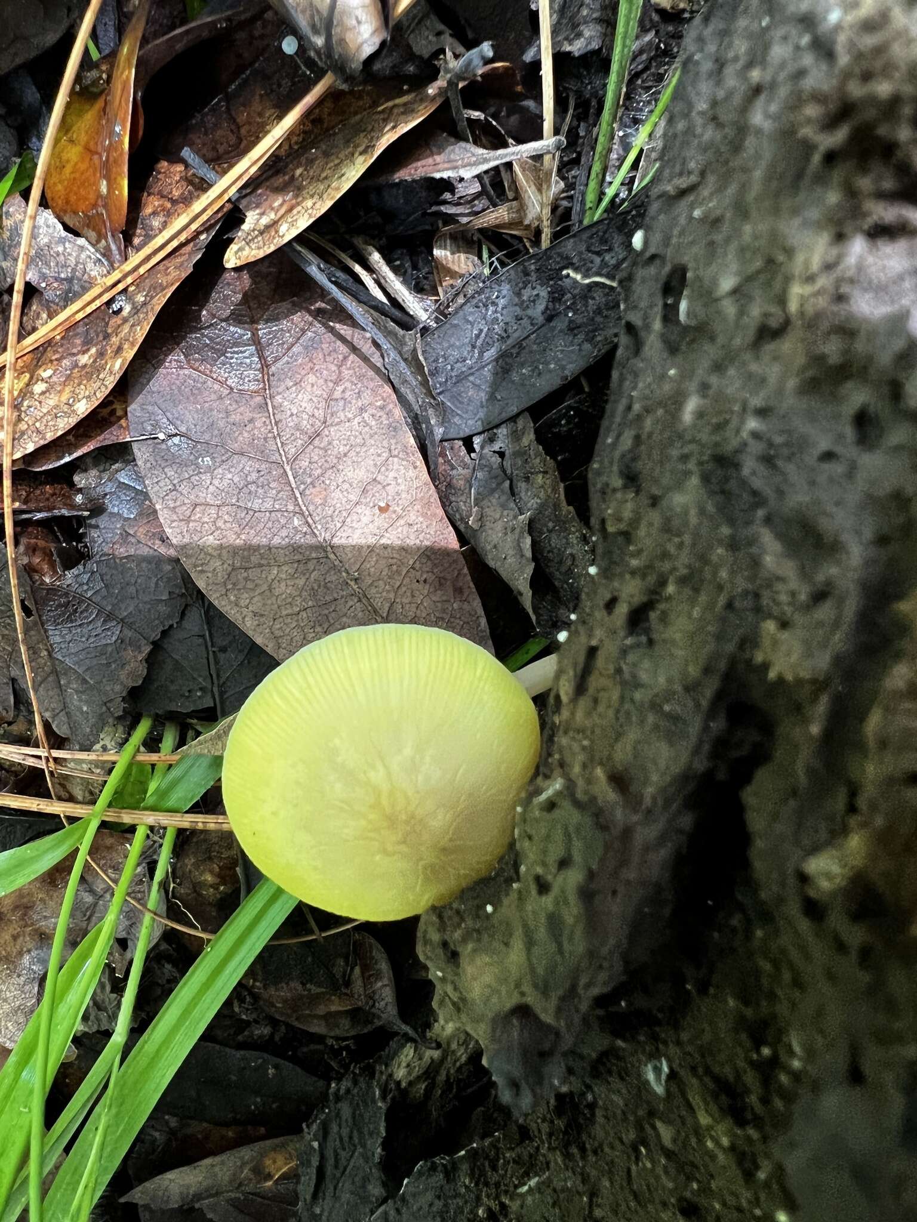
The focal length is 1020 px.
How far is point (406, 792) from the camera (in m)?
0.13
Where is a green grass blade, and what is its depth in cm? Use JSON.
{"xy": [640, 142], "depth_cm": 16.6}
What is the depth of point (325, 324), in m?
0.17
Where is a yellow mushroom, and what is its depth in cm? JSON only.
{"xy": [379, 769], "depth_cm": 12.6}
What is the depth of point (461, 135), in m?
0.17
